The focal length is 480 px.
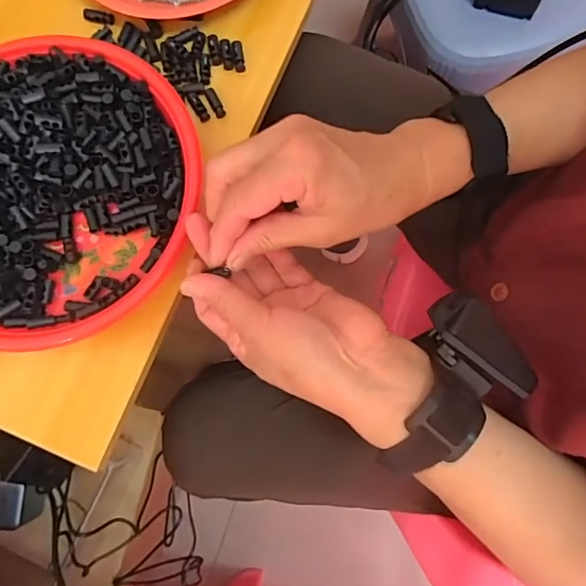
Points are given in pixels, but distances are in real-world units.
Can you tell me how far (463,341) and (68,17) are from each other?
411 millimetres

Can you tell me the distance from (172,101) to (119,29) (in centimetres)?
9.5

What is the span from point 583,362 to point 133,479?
0.527 metres

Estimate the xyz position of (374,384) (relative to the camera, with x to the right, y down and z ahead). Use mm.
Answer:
(42, 47, 250)

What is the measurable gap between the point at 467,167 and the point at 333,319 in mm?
117

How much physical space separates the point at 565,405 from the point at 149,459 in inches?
19.97

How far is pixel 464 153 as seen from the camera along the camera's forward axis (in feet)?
0.884

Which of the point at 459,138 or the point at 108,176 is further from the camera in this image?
the point at 108,176

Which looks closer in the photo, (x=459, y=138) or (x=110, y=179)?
(x=459, y=138)

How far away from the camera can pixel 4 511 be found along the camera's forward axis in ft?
1.870

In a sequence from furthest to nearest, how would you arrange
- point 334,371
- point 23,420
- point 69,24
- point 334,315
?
point 69,24, point 23,420, point 334,315, point 334,371

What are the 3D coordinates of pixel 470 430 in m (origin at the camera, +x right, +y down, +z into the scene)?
(0.094, 0.072, 0.255)

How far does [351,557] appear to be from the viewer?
84.9cm

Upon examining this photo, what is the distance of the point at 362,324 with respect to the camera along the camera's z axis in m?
0.264

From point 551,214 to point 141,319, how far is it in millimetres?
294

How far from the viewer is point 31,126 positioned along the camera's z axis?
0.353 metres

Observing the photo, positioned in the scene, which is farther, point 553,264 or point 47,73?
point 47,73

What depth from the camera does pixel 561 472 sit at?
0.264 meters

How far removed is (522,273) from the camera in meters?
0.313

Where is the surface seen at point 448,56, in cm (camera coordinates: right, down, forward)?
(20.6, -31.4, 61.9)

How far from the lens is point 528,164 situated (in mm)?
306

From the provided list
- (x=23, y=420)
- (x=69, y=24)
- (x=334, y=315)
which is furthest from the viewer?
(x=69, y=24)

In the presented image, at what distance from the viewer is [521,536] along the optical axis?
261 millimetres
